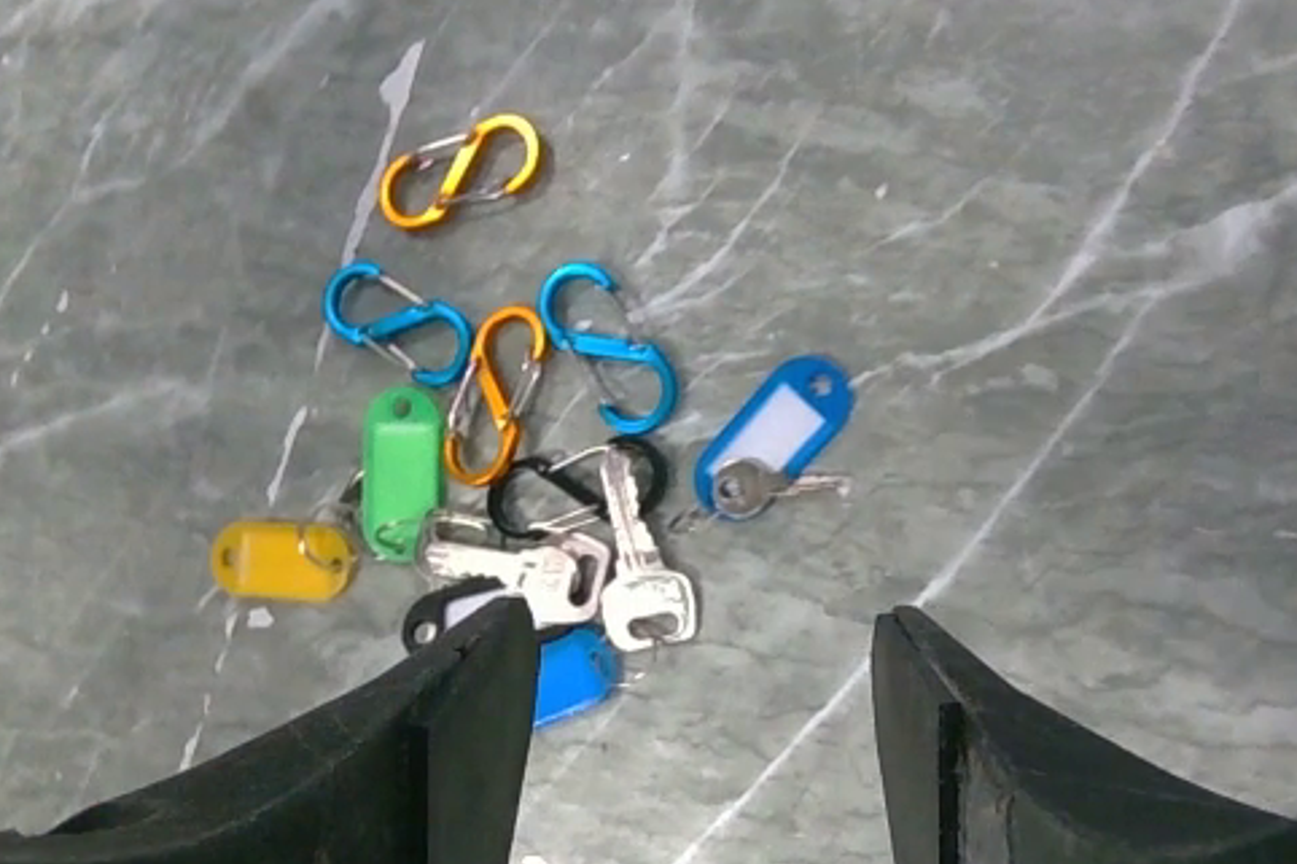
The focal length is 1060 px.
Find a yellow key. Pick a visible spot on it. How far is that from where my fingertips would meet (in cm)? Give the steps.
Where the fingertips would meet: pixel (721, 613), depth: about 14.9 cm
Yellow key: pixel (259, 555), depth: about 30.9 cm
Forward = object depth - fingertip depth = 30.9 - 14.9 = 16.0 cm
Right of the fingertips: about -13.9 cm
Down from the fingertips: about 0.2 cm
Distance = sqrt(forward^2 + right^2 + down^2) = sqrt(16.0^2 + (-13.9)^2 + 0.2^2) = 21.2 cm
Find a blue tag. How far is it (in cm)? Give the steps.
Position in the image: (805, 405)
Edge pixels: (742, 409), (805, 468)
Span in the image = sqrt((805 - 742)^2 + (468 - 409)^2) = 86 px
True span: about 2.2 cm
Distance = focal length * true span / span in the image = 1060 * 2.2 / 86 = 27.1 cm
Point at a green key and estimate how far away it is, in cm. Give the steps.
Position in the image: (404, 421)
Edge pixels: (397, 561), (404, 386)
Span in the image = sqrt((404 - 397)^2 + (561 - 386)^2) = 175 px
True span: about 4.9 cm
Distance = focal length * true span / span in the image = 1060 * 4.9 / 175 = 29.7 cm
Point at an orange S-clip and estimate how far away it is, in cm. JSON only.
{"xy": [469, 144], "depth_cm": 29.8}
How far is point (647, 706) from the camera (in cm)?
27.8
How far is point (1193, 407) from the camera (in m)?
0.25
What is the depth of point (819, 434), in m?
0.27
